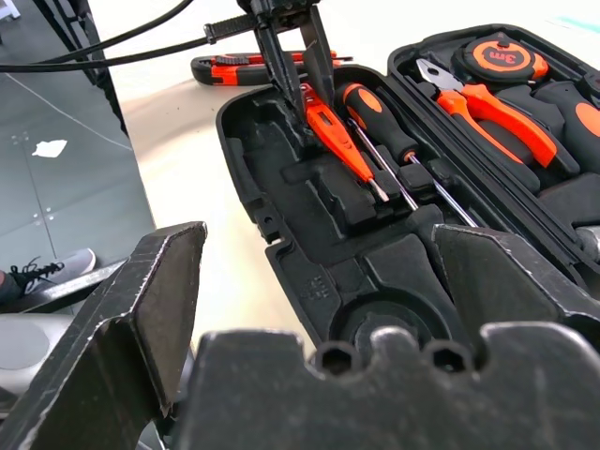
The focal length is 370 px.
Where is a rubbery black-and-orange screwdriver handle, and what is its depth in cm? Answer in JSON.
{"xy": [497, 58], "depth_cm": 30.0}
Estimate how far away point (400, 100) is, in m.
0.28
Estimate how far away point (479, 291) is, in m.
0.08
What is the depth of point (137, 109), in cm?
32.8
